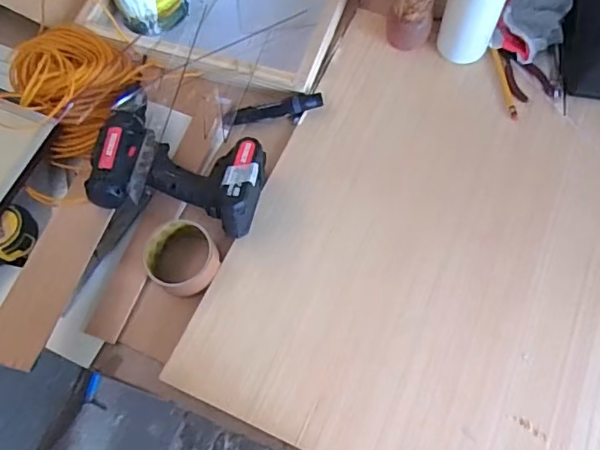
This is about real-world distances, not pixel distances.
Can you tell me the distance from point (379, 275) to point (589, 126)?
1.164 ft

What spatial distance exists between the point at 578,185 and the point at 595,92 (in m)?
0.131

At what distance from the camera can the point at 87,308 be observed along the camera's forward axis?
0.643 meters

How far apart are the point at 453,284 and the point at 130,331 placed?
1.255 ft

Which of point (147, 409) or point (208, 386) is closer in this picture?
point (208, 386)

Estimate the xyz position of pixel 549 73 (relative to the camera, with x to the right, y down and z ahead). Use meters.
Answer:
(0.338, -0.205, 0.722)

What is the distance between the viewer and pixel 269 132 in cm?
72.2

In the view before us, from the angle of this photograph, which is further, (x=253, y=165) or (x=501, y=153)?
(x=501, y=153)

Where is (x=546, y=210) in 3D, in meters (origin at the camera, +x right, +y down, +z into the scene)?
(0.303, -0.018, 0.657)

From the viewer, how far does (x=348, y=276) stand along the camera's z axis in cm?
62.6

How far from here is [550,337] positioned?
23.05 inches

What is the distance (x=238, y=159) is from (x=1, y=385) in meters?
1.171

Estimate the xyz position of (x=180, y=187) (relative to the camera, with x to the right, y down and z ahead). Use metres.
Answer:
(-0.142, -0.044, 0.629)

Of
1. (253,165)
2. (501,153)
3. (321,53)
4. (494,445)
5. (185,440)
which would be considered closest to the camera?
(494,445)

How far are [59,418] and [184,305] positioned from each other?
948mm

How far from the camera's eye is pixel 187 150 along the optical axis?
0.708 meters

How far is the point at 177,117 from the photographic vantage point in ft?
2.370

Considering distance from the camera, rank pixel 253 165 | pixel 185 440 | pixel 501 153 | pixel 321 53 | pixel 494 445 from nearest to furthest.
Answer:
pixel 494 445
pixel 253 165
pixel 501 153
pixel 321 53
pixel 185 440

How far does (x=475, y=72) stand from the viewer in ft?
2.408

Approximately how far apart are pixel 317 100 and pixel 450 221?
238 mm

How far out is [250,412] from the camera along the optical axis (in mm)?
562

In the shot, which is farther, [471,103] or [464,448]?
[471,103]

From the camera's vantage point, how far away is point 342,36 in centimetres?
77.8
